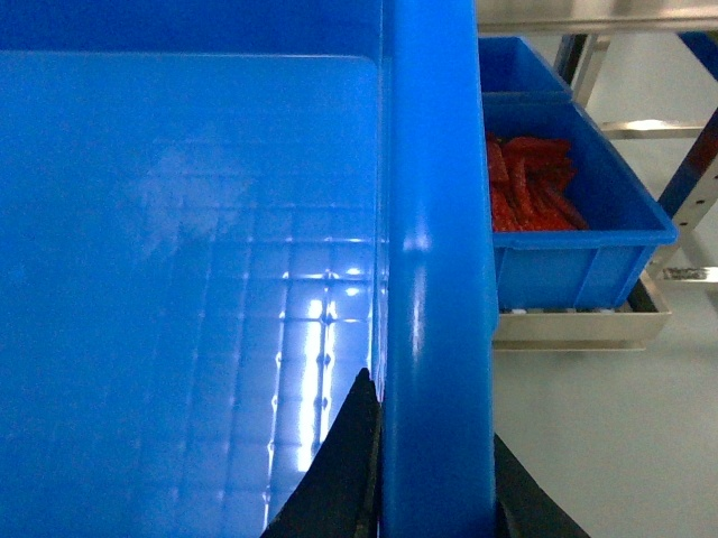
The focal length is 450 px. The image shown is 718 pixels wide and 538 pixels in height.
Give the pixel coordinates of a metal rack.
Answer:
(572, 325)

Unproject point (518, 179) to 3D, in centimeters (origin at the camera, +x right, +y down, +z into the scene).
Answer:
(31.1, -20.2, 91.8)

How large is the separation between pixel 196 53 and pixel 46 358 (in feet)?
0.669

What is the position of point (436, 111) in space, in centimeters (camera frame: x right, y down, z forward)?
(1.3, -3.1, 8.4)

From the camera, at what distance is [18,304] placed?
9.40 inches

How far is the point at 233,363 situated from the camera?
228 millimetres

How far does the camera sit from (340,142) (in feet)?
0.872

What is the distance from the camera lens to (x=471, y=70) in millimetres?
85

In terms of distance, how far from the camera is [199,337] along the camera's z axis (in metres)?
0.233

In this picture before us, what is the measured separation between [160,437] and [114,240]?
112 millimetres

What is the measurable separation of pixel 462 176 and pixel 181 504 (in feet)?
0.663

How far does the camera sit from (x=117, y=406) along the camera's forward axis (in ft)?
0.727

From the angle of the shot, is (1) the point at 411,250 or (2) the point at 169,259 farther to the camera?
(2) the point at 169,259

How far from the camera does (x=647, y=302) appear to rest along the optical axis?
837mm

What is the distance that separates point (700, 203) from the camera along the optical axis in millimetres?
787

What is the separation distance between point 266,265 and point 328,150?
0.255 ft

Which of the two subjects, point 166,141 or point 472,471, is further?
point 166,141
